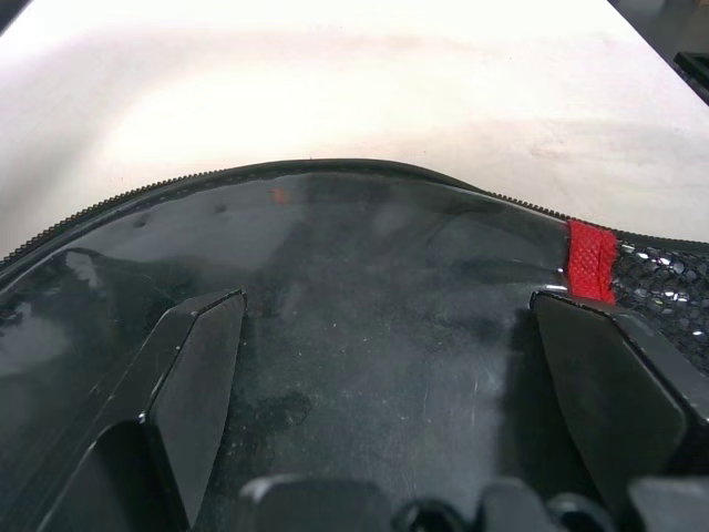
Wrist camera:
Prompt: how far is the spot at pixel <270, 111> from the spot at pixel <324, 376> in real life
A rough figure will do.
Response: roughly 131mm

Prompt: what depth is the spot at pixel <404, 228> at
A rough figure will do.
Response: Its depth is about 123mm.

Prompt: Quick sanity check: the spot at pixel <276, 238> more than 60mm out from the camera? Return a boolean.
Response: true

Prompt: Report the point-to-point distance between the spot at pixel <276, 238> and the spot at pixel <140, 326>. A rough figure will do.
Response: They're about 41mm apart.

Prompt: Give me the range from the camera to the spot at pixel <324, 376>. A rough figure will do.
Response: Depth: 98mm.

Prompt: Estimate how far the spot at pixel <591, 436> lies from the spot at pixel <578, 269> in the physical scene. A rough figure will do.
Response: 48mm

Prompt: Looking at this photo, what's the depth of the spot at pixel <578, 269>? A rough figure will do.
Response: Estimated at 111mm.

